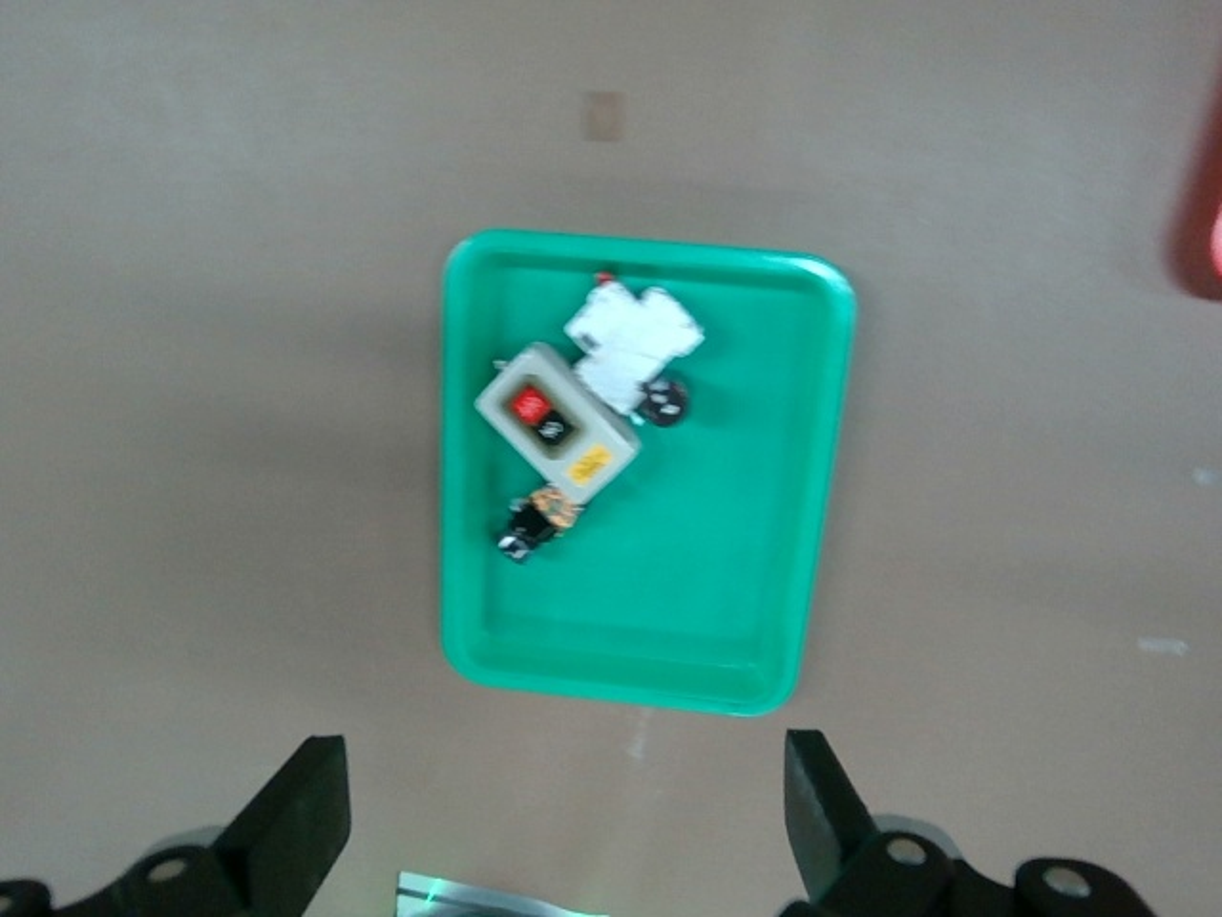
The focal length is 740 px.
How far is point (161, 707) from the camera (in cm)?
63.4
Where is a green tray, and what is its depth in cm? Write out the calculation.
Location: (673, 602)
Endpoints: (613, 699), (654, 240)
Apparent size = √((654 - 613)² + (699 - 240)²) = 461 px
True size ≈ 33.1 cm
Distance = focal length · true size / apparent size = 740 · 33.1 / 461 = 53.1 cm
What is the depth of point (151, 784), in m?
0.659
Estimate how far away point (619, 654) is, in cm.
57.1
